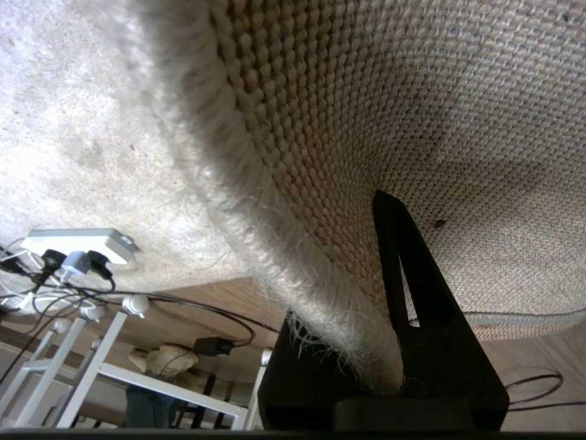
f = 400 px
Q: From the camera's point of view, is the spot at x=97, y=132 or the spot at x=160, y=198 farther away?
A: spot at x=160, y=198
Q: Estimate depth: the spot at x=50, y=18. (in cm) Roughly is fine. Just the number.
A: 32
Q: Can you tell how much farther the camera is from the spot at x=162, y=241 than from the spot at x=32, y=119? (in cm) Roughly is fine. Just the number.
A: 18
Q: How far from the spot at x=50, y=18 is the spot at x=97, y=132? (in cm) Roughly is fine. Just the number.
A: 13
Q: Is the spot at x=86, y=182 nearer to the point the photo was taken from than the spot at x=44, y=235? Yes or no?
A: Yes
